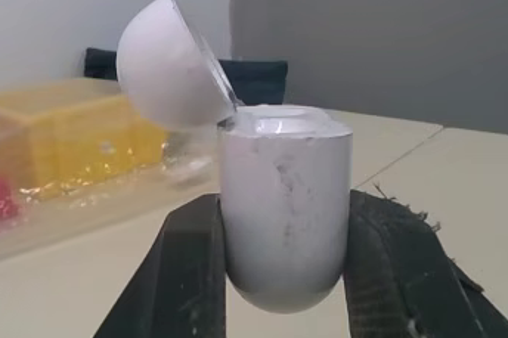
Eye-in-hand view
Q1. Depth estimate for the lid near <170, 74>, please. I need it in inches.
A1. 3.6 in.

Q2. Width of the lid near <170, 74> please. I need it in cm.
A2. 1.5 cm.

